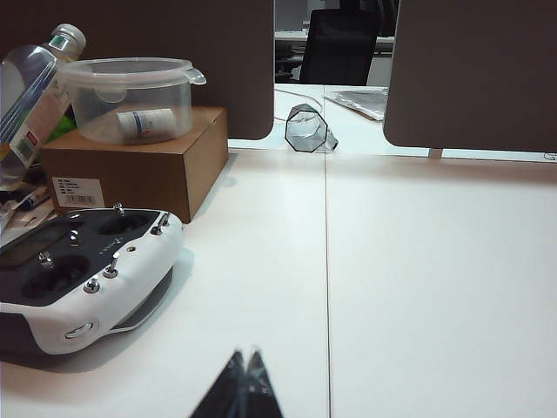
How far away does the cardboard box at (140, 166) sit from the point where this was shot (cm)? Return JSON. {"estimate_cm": 46.9}
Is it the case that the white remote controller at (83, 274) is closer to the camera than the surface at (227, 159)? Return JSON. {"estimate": true}
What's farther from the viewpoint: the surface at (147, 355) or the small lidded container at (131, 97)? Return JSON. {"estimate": "small lidded container at (131, 97)"}
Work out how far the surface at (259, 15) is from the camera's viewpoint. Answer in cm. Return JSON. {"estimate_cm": 60.7}
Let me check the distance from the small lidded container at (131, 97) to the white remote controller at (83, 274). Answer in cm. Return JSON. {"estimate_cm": 24.1}
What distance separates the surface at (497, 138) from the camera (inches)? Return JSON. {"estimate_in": 27.2}
